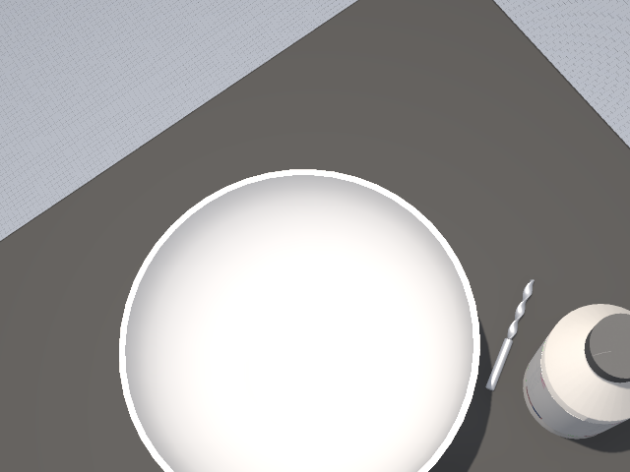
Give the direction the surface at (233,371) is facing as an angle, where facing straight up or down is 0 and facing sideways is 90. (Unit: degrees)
47
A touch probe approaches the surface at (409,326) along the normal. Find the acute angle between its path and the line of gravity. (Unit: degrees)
52
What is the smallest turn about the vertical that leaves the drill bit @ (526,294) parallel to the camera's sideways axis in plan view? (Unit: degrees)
66
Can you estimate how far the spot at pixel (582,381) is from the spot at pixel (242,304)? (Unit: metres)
0.210
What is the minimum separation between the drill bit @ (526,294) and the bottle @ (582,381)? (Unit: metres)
0.013
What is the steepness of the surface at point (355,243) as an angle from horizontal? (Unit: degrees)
58
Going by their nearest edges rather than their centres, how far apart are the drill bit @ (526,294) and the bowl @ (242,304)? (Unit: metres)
0.049
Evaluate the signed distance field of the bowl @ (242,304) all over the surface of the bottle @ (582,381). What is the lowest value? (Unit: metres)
0.033
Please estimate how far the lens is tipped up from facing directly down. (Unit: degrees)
19
